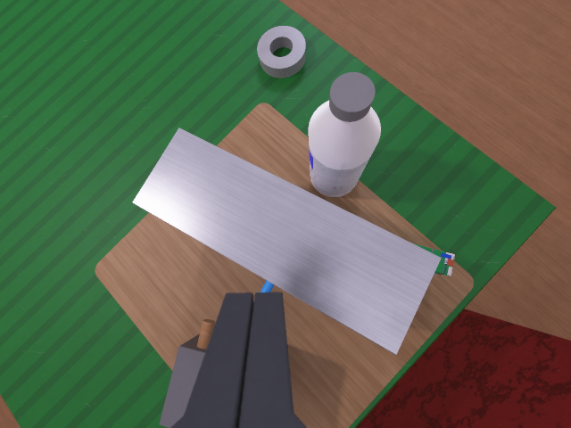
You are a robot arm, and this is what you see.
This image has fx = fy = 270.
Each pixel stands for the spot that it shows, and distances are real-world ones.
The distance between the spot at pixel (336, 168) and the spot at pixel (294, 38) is 0.241 m.
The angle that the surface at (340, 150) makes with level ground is 62°.
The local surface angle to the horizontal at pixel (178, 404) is 0°.
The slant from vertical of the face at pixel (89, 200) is 90°.
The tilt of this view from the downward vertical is 12°.
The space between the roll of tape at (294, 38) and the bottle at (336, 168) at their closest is 0.127 m.
